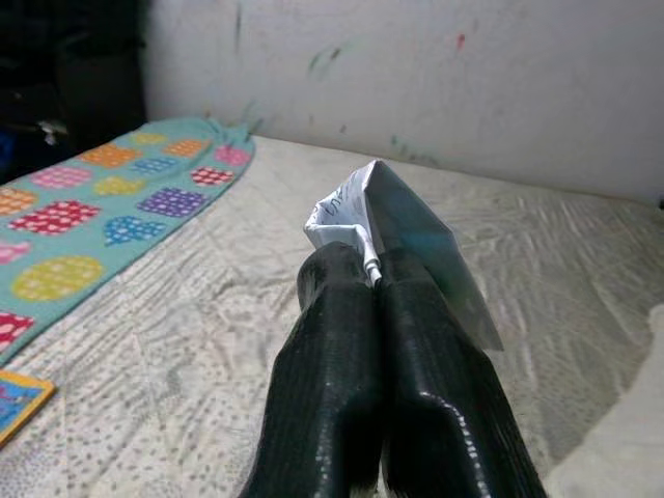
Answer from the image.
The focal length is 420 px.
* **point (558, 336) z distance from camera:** 72.4cm.
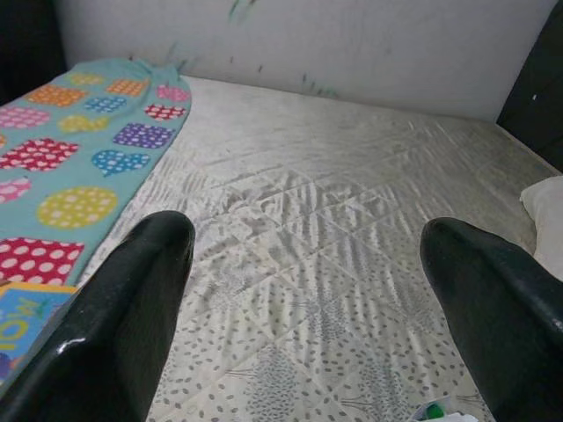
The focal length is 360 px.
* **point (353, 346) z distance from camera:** 50.0cm.
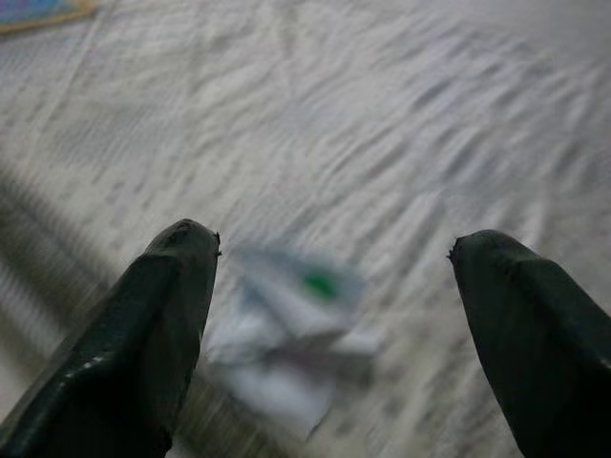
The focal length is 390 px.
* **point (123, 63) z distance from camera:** 32.3cm.
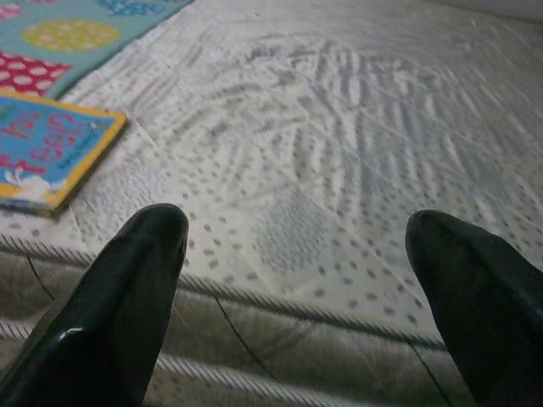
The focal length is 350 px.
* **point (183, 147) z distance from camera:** 37.8cm.
